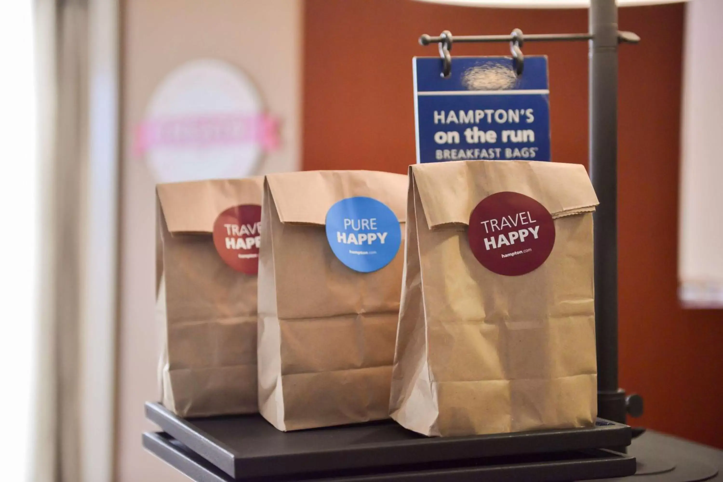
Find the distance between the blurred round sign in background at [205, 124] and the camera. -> 79 in
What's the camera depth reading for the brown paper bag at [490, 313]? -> 31 in
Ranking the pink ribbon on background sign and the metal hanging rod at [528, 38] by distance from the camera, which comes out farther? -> the pink ribbon on background sign
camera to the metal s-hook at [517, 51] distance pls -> 35 in
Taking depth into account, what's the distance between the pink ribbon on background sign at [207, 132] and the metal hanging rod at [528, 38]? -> 47 in
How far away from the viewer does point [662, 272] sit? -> 60 in
